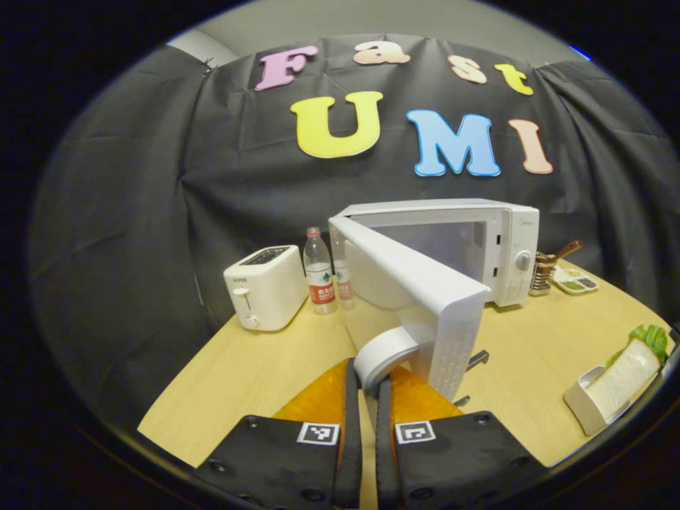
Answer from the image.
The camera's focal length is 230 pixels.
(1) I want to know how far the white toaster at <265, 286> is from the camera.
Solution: 19.1 inches
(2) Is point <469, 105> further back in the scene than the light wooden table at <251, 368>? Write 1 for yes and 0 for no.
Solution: 1
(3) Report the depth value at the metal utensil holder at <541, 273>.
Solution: 16.5 inches
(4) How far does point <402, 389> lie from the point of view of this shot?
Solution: 3.7 inches
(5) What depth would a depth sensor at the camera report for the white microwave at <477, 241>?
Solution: 17.4 inches
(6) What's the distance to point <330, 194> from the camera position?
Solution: 30.4 inches
